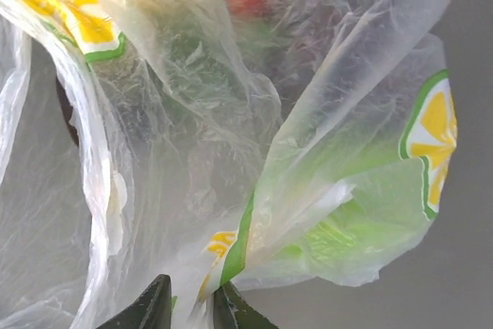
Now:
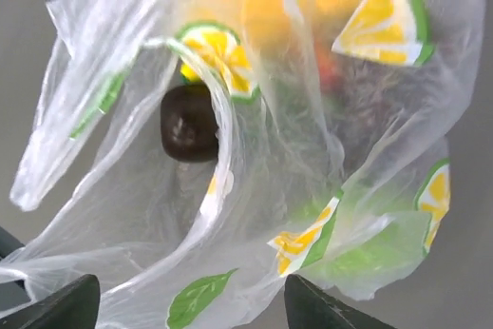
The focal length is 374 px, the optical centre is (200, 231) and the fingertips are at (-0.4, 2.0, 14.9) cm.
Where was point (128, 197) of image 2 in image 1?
[45, 223]
